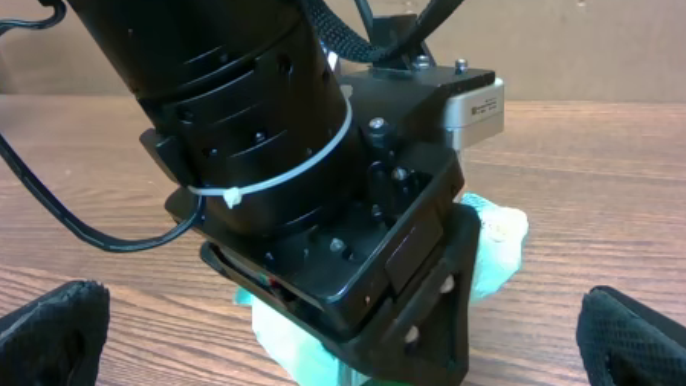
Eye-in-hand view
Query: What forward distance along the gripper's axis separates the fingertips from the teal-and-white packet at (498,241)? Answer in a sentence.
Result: The approach-axis offset between the TCP and the teal-and-white packet at (498,241) is 94 mm.
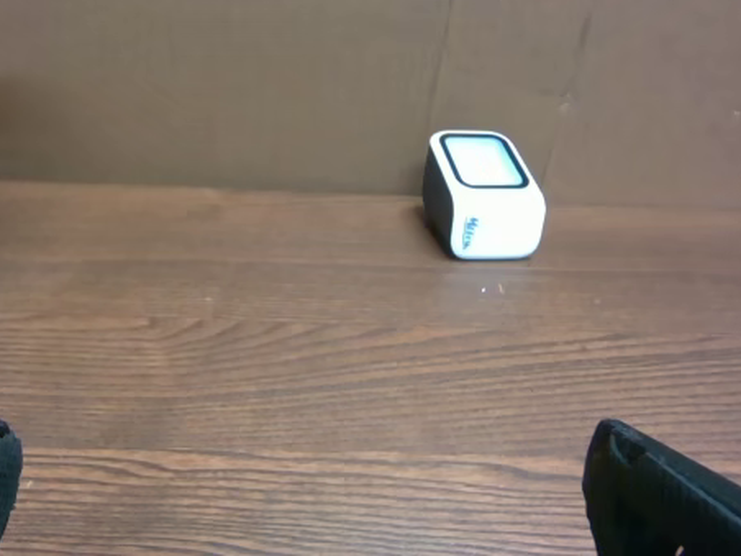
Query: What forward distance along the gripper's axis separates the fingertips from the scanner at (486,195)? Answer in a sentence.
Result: The approach-axis offset between the TCP and the scanner at (486,195) is 393 mm.
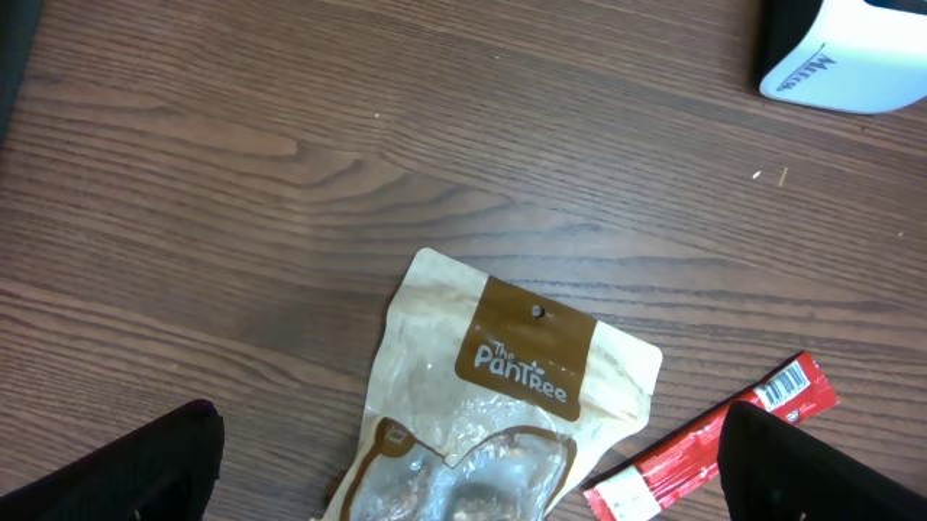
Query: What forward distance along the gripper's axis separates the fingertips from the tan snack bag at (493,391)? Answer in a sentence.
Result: The approach-axis offset between the TCP and the tan snack bag at (493,391) is 119 mm.
